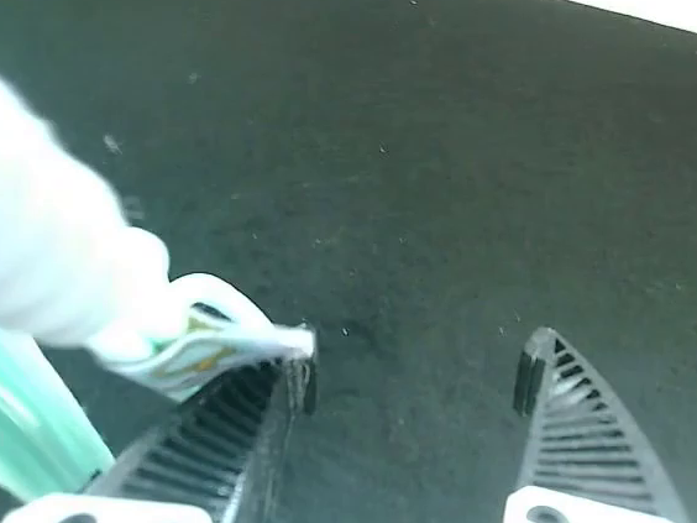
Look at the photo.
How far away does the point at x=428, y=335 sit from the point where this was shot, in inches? ~8.5 in
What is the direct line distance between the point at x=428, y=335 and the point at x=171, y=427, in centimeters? ~13.5 cm
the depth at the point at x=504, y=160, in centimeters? ~26.6 cm
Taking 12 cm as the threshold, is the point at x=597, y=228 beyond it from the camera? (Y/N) Y
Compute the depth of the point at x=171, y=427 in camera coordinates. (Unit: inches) ~3.8 in
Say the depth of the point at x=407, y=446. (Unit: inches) ~7.6 in
